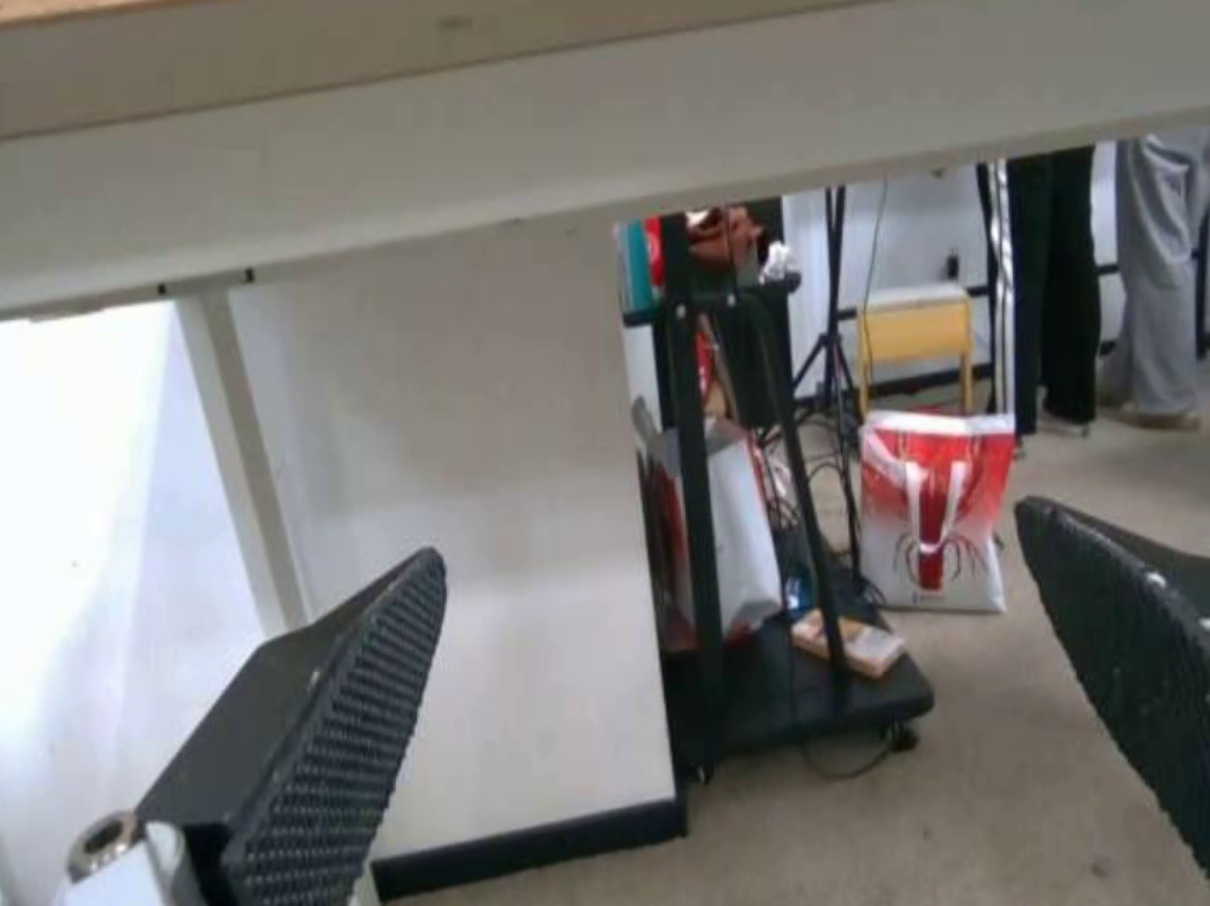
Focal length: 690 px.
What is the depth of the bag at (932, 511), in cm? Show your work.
Real size ≈ 26.2 cm
Opposite edges: (861, 509), (997, 513)
Size in pixels = √((997 − 861)² + (513 − 509)²) = 136 px
Distance = focal length × real size ÷ size in pixels = 690 × 26.2 ÷ 136 = 132.9 cm
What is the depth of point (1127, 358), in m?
2.47
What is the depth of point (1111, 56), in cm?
29.3
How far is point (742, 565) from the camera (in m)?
1.18
